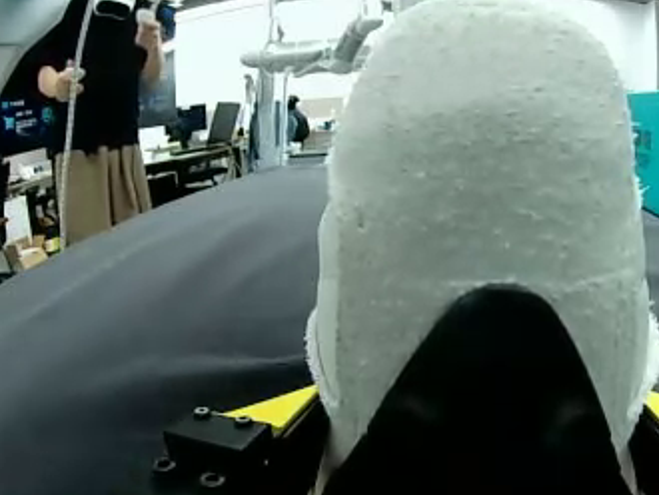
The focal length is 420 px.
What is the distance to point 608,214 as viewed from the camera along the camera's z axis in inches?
2.37

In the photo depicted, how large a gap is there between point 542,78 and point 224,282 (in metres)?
0.250

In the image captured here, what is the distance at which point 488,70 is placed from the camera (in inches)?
2.59

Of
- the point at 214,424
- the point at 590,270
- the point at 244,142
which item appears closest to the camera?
the point at 590,270

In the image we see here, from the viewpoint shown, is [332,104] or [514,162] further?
[332,104]

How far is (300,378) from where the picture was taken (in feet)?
0.547

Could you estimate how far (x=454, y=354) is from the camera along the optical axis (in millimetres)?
64

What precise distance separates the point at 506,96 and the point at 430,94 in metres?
0.013

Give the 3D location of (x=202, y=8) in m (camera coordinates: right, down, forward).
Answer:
(-1.941, -3.007, 4.788)

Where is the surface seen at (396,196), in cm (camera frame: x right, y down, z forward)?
(1.1, -0.9, 7.1)

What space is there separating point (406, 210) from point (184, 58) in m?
5.944

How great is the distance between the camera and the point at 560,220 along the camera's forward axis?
61 mm

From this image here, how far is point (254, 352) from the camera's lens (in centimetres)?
19.1

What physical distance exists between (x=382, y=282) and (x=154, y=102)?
9.398ft

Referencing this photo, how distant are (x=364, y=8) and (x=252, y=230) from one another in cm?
130.5

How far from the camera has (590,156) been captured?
0.197 feet

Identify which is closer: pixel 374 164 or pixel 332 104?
pixel 374 164

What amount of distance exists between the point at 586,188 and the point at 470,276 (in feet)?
0.083

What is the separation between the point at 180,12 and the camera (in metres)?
4.824

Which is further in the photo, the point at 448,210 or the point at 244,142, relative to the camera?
the point at 244,142

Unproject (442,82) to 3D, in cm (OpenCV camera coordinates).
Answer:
(1.9, -2.9, 6.9)

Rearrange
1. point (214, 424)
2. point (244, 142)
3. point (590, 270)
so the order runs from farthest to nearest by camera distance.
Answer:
point (244, 142) → point (214, 424) → point (590, 270)

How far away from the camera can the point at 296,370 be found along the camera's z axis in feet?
0.565
